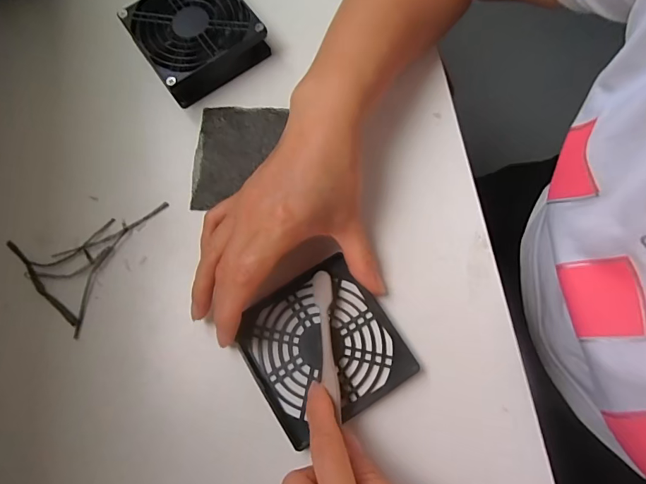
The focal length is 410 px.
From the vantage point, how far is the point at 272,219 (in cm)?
25.2

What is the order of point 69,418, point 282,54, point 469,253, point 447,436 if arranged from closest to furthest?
point 447,436 → point 469,253 → point 282,54 → point 69,418

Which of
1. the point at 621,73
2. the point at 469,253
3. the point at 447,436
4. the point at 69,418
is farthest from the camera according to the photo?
the point at 69,418

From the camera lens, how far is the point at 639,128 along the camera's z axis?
0.23 m

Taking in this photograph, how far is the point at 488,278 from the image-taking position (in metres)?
0.30

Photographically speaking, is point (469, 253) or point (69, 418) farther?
point (69, 418)

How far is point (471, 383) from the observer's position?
283 mm

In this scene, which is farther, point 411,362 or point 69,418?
point 69,418

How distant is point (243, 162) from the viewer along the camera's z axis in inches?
12.87

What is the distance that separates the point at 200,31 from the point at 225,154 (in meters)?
0.10

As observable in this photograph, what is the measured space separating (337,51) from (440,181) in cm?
12.3

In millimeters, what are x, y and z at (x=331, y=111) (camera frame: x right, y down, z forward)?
(5, -85, 268)

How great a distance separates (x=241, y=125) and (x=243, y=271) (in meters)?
0.15

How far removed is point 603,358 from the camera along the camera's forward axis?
27.4 centimetres

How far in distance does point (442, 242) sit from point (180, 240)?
0.20m

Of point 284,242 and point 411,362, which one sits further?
point 411,362

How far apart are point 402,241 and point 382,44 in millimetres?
137

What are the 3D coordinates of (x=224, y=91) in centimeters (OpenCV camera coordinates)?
(-8.3, -12.7, 34.6)

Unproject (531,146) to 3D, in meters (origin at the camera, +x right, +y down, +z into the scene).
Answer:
(0.290, -0.133, 0.583)

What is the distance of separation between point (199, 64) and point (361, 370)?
26.2 cm

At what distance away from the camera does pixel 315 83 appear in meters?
0.28

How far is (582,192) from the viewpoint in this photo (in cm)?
28.0

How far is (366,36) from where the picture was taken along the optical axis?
10.82 inches
